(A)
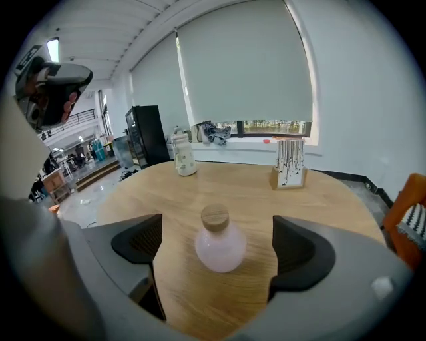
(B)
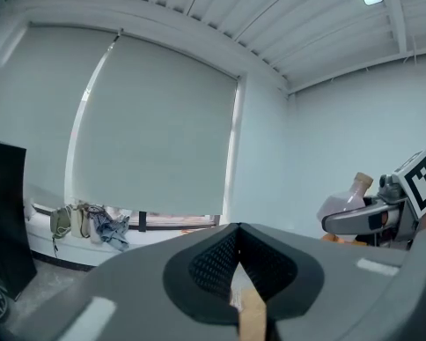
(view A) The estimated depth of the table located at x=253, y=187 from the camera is 11.0 in.
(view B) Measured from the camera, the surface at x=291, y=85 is 69.8 in away.
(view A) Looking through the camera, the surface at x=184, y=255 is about 5.2 in away.
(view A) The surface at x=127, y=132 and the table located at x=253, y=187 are 130.5 in apart.
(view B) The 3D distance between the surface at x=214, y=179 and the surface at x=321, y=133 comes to 66.3 in.
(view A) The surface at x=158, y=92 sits 61.3 in from the camera.
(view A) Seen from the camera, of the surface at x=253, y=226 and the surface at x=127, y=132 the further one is the surface at x=127, y=132.
